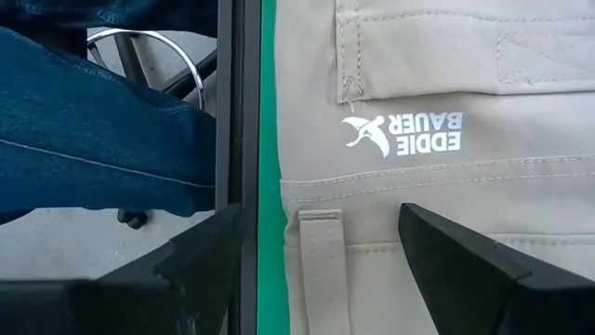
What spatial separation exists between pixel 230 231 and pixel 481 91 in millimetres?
100

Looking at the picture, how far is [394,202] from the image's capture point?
11.4 cm

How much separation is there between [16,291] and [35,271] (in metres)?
1.378

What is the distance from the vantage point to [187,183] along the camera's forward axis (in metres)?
0.371

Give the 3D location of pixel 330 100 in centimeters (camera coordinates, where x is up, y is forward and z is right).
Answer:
(2.6, 11.7, 1.3)

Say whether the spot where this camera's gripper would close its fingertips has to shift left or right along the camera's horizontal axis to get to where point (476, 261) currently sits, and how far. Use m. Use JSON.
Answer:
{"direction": "right", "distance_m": 0.031}

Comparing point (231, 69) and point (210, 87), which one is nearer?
point (231, 69)

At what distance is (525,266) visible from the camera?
6.0cm

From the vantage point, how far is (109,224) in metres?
1.009

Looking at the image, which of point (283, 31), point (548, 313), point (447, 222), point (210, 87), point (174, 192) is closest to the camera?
point (548, 313)

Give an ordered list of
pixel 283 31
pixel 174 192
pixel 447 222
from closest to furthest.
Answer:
pixel 447 222
pixel 283 31
pixel 174 192

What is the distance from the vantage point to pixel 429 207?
113mm

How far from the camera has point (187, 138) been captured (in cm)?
37.2

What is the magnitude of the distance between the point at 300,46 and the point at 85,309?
110mm

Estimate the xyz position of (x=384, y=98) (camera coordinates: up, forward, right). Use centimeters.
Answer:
(2.6, 11.3, 3.2)

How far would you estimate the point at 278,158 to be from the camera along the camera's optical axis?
0.404 ft

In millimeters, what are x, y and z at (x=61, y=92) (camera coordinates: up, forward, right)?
(74, 294, -233)

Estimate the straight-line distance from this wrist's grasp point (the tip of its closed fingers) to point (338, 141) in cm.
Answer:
3.0

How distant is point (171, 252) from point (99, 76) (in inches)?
13.66

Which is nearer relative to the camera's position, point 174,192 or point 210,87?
point 174,192

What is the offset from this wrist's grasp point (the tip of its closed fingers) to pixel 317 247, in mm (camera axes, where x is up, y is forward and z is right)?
(-12, 5, -3)

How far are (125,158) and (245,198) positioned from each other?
246mm

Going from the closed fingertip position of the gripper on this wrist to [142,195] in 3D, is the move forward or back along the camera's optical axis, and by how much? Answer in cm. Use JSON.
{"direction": "forward", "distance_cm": 23.4}

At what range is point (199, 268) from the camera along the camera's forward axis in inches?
2.70

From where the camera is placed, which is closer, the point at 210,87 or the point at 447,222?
the point at 447,222

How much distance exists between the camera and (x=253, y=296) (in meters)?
0.128

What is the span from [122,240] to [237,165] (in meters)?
1.071
